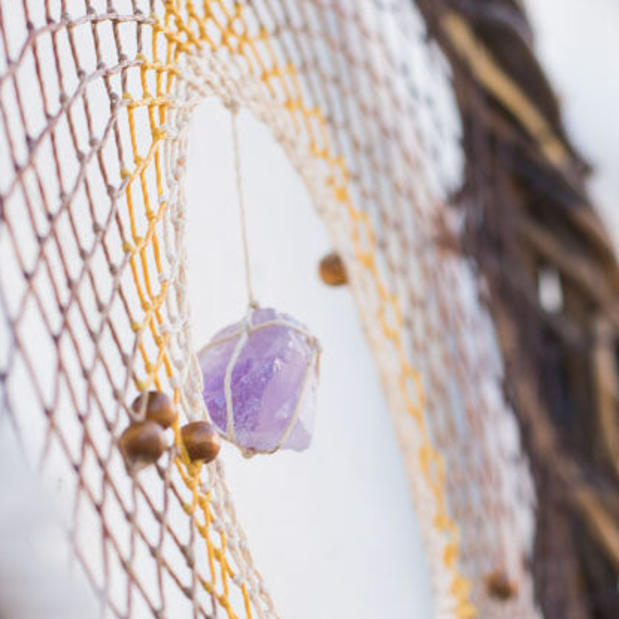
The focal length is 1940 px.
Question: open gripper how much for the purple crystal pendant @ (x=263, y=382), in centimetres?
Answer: Close to 3 cm.

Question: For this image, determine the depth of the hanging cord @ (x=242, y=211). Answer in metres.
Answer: I'd say 0.42 m.

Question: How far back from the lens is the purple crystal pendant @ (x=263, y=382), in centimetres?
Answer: It's roughly 38 cm from the lens.

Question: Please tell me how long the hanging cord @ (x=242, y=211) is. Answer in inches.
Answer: Somewhere around 2 in.

